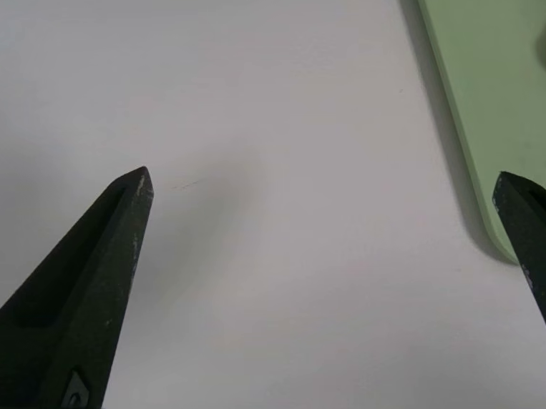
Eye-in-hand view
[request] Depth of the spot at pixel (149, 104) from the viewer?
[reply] Roughly 25 centimeters.
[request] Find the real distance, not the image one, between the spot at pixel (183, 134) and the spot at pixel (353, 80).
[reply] Roughly 10 centimeters.
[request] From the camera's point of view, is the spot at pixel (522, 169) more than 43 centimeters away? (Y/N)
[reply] N.
